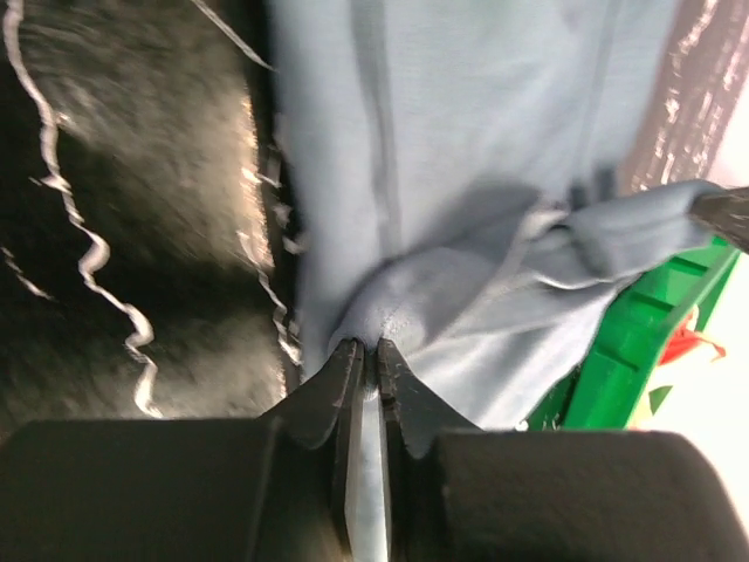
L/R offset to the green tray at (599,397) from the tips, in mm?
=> 228 millimeters to the right.
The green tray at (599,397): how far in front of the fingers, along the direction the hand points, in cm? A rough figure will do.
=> Roughly 13 centimeters ahead of the tips.
